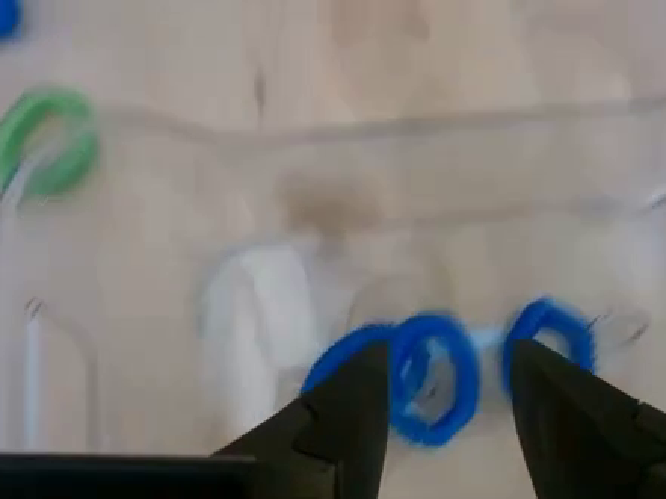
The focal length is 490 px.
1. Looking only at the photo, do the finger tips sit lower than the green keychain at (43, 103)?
yes
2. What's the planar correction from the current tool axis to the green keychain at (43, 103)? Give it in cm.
18.2 cm left, 5.5 cm up
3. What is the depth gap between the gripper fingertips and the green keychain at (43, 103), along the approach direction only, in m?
0.156 m
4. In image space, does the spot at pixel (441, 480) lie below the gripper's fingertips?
yes
